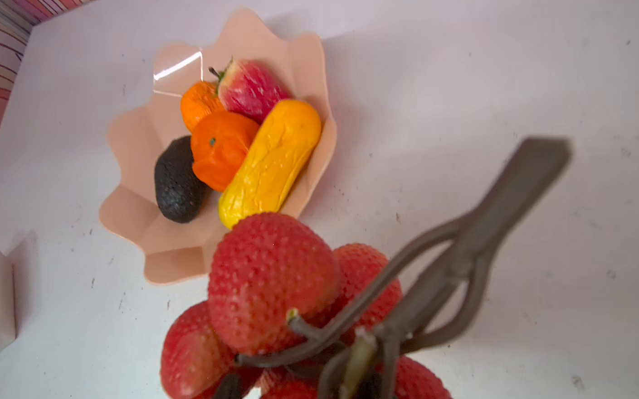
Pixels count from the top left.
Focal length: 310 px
Q1. how much deeper in the frame is the spot at <82, 171> than the spot at <213, 142>
Report lengths in m. No need to be exact.
A1. 0.15

Q2. closer one? the spot at <83, 157> / the spot at <592, 40>
A2. spot at <592, 40>

Q3. What's the range from the camera to the spot at <177, 332>, in m? No need to be exact.
A3. 0.09

Q4. Estimate the camera's range to the spot at <101, 193>. Report lengths in m. No need to be exact.
A4. 0.39

Q5. The spot at <155, 349> is how far from the camera, in m? No need to be exact.
A5. 0.30

